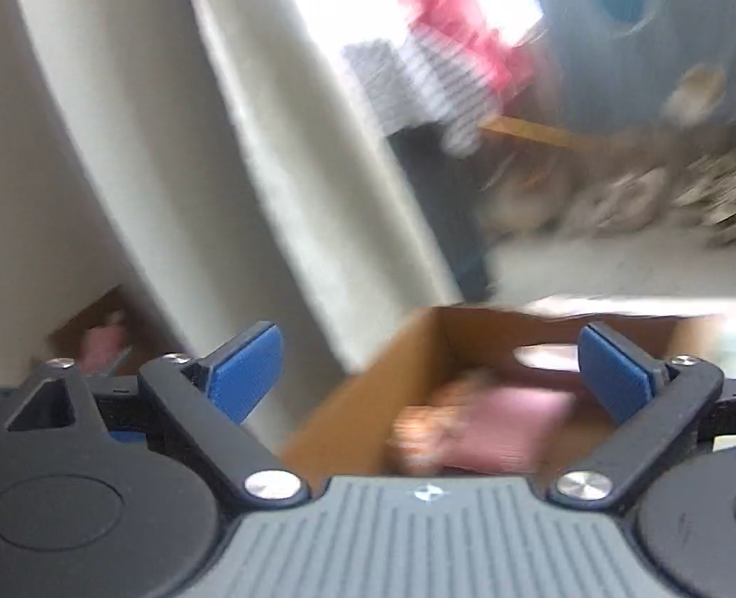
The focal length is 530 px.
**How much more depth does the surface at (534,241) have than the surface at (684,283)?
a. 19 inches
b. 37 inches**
a

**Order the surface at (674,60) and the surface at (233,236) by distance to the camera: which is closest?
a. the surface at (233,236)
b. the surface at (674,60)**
a

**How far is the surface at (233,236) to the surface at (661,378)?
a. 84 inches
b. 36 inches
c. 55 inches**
b

